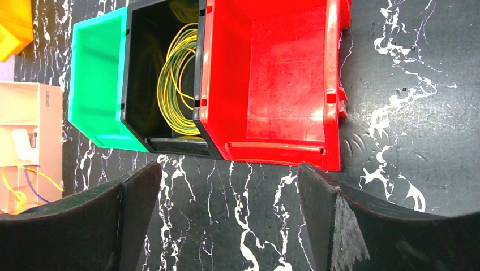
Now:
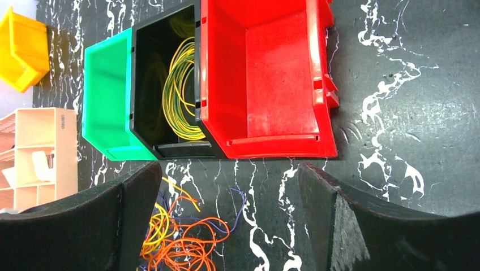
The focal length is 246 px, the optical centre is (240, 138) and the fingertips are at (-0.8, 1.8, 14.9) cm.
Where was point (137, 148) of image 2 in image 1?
[127, 138]
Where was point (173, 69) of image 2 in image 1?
[170, 57]
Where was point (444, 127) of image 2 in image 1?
[453, 151]
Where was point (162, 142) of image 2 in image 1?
[154, 134]
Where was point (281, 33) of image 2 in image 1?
[291, 29]
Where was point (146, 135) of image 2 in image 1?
[138, 126]
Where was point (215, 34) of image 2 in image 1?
[221, 26]
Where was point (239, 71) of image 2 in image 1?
[242, 67]
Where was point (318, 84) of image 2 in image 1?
[332, 98]
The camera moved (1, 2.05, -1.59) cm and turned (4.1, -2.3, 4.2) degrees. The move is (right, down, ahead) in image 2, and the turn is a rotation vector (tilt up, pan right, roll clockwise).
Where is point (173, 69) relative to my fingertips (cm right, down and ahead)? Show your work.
Same point in image 1: (170, 57)
Lens distortion: small, but the point shifts too little to triangulate reliably
Depth by eye ≈ 34.9 cm
Right of the camera = (x − centre x) × depth ÷ focal length = (173 − 240) × 34.9 ÷ 246 = -9.5 cm
Down from the camera = (y − centre y) × depth ÷ focal length = (69 − 138) × 34.9 ÷ 246 = -9.8 cm
Offset = (right, down, depth) − fingertips = (-9.5, -9.8, 34.9) − (-0.8, 1.8, 14.9) = (-8.7, -11.6, 20.0) cm
Between the fingers? no
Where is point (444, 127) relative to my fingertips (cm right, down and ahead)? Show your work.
Same point in image 1: (453, 151)
Lens distortion: small
Without the rotation = (453, 151) rotated by (-4.1, 2.3, -4.2) degrees = (473, 153)
Parallax in x = 473 − 444 = 29 px
Pixels from centre = 473 − 240 = 233 px
Depth = (focal length × move right − pixels from centre × move ahead) ÷ parallax = (246 × 1 − 233 × (-1.59)) ÷ 29 = (246 − (-370.47)) ÷ 29 = 616.47 ÷ 29 = 21.3 cm
Right of the camera ≈ 17.9 cm
Down from the camera ≈ -0.9 cm
Offset = (right, down, depth) − fingertips = (17.9, -0.9, 21.3) − (-0.8, 1.8, 14.9) = (18.7, -2.7, 6.4) cm
Between the fingers? no
